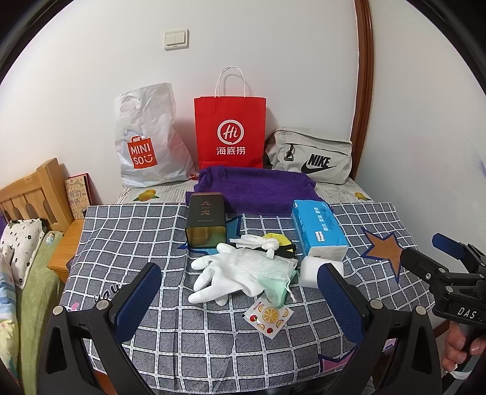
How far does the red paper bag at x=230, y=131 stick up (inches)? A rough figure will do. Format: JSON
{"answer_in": 10}

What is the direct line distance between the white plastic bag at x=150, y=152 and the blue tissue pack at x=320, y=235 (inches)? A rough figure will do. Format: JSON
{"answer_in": 19}

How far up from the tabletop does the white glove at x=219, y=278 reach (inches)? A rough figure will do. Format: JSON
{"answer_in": 2}

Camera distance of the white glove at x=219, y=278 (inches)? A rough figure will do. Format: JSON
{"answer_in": 10}

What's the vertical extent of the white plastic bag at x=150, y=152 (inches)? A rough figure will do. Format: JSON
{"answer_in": 12}

